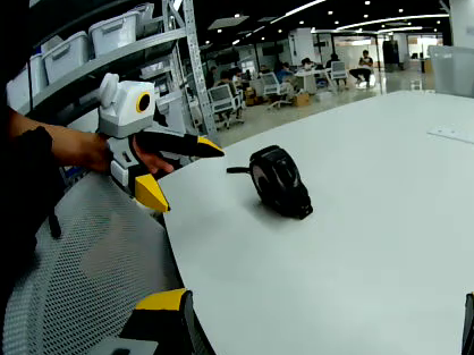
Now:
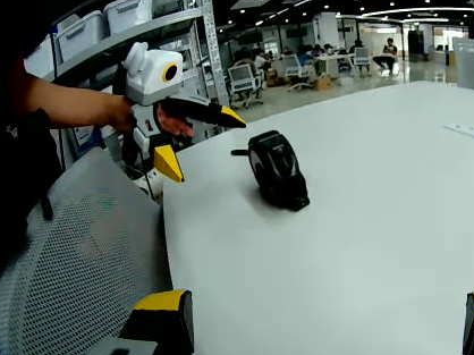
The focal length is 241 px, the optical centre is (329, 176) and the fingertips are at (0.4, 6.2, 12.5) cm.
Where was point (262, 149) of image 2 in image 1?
[266, 163]
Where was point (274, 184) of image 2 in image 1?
[279, 195]
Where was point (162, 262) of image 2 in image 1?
[175, 279]
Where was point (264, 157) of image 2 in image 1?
[269, 170]
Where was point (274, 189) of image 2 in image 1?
[279, 201]
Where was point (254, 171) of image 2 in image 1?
[256, 185]
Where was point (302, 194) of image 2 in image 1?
[306, 203]
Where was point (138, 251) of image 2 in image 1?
[148, 268]
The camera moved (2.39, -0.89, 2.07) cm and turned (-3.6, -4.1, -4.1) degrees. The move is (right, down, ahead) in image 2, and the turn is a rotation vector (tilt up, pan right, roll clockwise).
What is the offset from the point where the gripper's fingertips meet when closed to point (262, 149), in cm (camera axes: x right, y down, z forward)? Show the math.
In image 1: (266, 163)
Lens distortion: small
With the camera's turn undone = (266, 163) rotated by (3.6, 4.1, 4.1) degrees = (285, 144)
Parallax in x = 285 - 262 = 23 px
Pixels from centre = 285 - 329 = -44 px
Depth = (focal length * move right - pixels from centre * move ahead) / parallax = (241 * 2.39 - (-44) * 2.07) / 23 = (575.99 - (-91.08)) / 23 = 667.07 / 23 = 29.0 cm
Right of the camera: about -8.3 cm
Down from the camera: about -3.4 cm
Offset = (right, down, depth) - fingertips = (-8.3, -3.4, 29.0) - (0.4, 6.2, 12.5) = (-8.7, -9.6, 16.5) cm
Between the fingers? no
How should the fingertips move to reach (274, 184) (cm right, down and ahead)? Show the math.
In image 1: (279, 195)
Lens distortion: small
With the camera's turn undone = (279, 195) rotated by (3.6, 4.1, 4.1) degrees = (296, 177)
Parallax in x = 296 - 274 = 22 px
Pixels from centre = 296 - 329 = -33 px
Depth = (focal length * move right - pixels from centre * move ahead) / parallax = (241 * 2.39 - (-33) * 2.07) / 22 = (575.99 - (-68.31)) / 22 = 644.3 / 22 = 29.3 cm
Right of the camera = (x - centre x) * depth / focal length = (274 - 329) * 29.3 / 241 = -6.7 cm
Down from the camera = (y - centre y) * depth / focal length = (184 - 176) * 29.3 / 241 = 1.0 cm
Offset = (right, down, depth) - fingertips = (-6.7, 1.0, 29.3) - (0.4, 6.2, 12.5) = (-7.1, -5.2, 16.8) cm
Between the fingers? no
